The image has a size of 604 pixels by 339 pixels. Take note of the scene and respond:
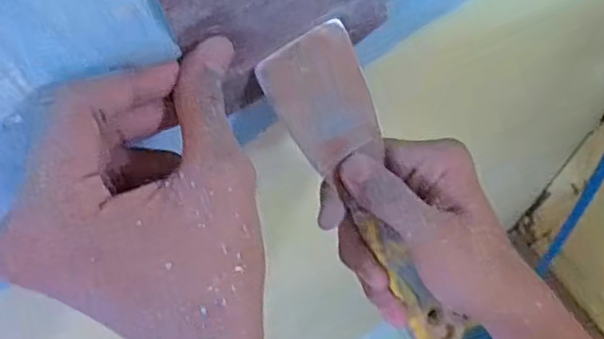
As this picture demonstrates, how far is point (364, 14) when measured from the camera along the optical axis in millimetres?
285

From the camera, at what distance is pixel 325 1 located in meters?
0.265

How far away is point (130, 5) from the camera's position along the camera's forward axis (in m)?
0.205

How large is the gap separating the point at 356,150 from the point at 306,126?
0.029m

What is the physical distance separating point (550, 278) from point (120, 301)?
4.782 ft

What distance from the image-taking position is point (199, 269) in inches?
8.30

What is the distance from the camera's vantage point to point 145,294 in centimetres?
20.9

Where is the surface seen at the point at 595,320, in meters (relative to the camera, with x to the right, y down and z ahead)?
(0.704, 0.361, 1.408)

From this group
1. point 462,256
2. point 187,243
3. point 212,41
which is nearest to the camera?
point 187,243

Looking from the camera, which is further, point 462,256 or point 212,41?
point 462,256

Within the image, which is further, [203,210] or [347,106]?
[347,106]

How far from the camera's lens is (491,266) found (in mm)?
289

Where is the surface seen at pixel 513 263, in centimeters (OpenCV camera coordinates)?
(10.7, 4.8, 29.9)

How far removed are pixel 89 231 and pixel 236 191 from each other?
2.02 inches

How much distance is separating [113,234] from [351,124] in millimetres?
136

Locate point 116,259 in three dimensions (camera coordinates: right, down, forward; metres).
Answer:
(-0.060, 0.029, 0.199)

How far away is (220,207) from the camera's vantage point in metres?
0.215

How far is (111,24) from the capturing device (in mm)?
207

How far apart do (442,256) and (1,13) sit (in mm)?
203

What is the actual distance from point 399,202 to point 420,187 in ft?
0.072

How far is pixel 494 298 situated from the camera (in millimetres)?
298

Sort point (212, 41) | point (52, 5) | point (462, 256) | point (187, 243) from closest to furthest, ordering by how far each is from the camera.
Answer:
1. point (52, 5)
2. point (187, 243)
3. point (212, 41)
4. point (462, 256)

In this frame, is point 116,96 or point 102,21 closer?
point 102,21
